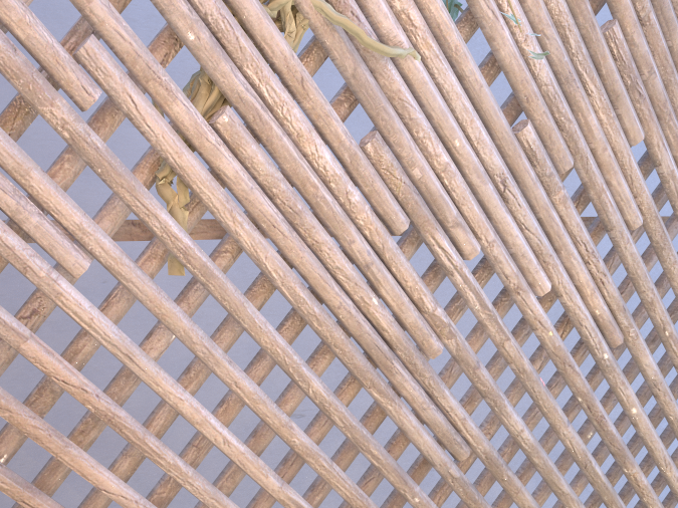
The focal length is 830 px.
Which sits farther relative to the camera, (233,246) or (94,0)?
(233,246)

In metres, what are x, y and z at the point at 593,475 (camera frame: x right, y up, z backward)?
(0.53, -0.44, -1.69)

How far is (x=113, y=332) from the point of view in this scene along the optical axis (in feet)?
3.67

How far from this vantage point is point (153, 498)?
122 centimetres

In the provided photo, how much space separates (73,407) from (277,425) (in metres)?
1.45

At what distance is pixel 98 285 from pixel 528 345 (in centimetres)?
165

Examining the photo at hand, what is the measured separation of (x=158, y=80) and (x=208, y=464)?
1.80 m

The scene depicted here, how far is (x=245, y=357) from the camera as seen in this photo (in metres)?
2.76

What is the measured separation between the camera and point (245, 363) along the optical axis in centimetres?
276

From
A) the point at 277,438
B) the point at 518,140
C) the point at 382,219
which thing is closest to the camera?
the point at 382,219

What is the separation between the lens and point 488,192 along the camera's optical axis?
147 centimetres

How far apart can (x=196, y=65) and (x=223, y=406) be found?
1.58 metres

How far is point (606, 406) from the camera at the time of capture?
1.79 metres

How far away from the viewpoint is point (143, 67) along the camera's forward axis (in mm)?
1145

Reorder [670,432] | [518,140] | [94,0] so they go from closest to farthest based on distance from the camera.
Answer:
[94,0], [518,140], [670,432]

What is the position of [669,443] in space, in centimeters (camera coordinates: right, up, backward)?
(77, -42, -192)

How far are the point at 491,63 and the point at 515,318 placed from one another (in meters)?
1.85

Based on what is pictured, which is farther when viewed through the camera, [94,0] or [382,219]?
[382,219]

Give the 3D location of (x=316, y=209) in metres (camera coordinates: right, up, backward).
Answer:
(-0.03, 0.06, -1.30)

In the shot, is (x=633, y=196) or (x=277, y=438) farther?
(x=277, y=438)

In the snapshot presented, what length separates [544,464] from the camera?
63.2 inches

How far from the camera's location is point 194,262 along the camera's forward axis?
1.19m

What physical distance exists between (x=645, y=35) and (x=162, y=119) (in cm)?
92
